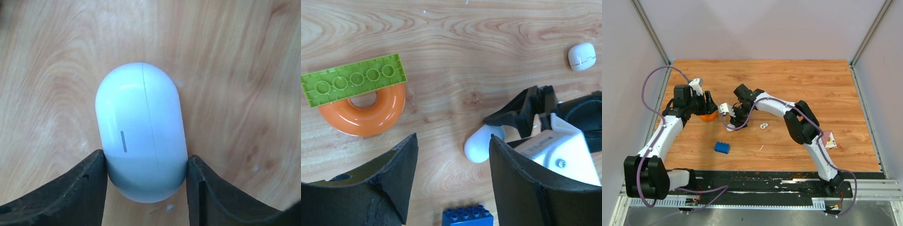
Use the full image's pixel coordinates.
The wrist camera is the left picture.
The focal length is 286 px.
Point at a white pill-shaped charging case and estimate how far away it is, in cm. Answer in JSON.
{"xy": [141, 126], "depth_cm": 12.7}
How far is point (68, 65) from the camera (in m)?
0.15
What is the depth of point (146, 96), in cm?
12.7
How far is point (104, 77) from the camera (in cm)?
14.8
